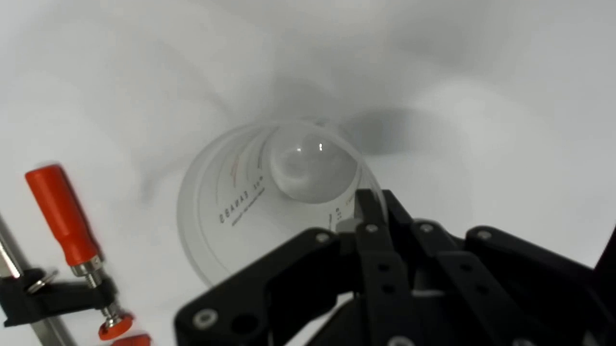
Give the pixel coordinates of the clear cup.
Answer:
(277, 211)

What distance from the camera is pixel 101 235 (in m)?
0.29

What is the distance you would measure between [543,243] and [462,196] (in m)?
0.07

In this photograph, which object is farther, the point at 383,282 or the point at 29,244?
the point at 29,244

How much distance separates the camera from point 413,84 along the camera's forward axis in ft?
0.77

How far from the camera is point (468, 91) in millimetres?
232

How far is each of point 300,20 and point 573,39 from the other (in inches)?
6.63

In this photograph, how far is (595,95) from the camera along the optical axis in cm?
22.5

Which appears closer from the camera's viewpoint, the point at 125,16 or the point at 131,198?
the point at 125,16

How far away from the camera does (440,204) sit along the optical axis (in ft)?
0.85

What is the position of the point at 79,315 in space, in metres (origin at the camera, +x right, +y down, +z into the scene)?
(-0.210, 0.129, 0.320)

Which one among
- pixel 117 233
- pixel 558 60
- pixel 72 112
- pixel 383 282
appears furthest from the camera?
pixel 117 233

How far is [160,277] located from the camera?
0.30 m

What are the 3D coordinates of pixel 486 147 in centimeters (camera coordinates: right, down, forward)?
(12.0, -1.8, 24.2)

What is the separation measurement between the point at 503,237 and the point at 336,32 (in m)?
0.16

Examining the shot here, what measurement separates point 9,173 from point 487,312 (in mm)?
349

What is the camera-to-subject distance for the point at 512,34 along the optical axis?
0.717 ft

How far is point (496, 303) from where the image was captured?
8.2 centimetres
